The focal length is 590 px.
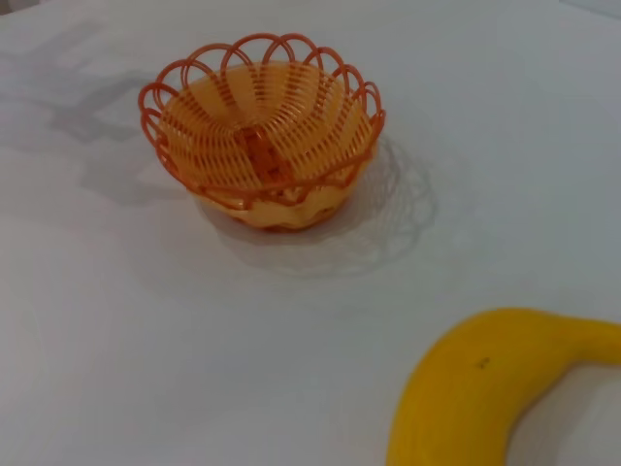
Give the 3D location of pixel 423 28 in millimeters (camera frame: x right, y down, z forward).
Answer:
(87, -168, 484)

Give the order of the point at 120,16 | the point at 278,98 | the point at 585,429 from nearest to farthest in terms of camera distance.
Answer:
the point at 585,429
the point at 278,98
the point at 120,16

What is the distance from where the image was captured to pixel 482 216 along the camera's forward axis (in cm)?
30.4

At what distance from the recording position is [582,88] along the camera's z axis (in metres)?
0.382

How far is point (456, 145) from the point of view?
0.354 m

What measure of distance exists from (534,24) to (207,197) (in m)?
0.320

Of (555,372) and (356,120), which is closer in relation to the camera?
(555,372)

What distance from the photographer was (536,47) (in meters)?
0.434

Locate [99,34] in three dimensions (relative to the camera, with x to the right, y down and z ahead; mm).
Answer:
(-208, -192, 569)

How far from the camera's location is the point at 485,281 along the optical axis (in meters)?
0.269

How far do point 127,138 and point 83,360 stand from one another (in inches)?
7.64

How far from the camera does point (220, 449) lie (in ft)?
0.732

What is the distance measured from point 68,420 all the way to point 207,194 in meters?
0.113

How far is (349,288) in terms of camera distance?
27.7cm

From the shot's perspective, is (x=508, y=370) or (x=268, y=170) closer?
(x=508, y=370)

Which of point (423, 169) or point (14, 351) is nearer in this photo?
point (14, 351)

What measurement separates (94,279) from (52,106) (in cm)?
22.1

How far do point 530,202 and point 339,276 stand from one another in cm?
10.9

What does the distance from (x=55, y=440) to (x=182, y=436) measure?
53 millimetres

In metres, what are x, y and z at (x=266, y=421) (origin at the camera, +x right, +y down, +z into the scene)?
(-0.020, 0.073, 0.229)

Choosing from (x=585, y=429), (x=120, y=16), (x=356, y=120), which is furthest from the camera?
(x=120, y=16)

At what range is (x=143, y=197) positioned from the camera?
356 mm

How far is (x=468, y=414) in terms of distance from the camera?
20.5 cm
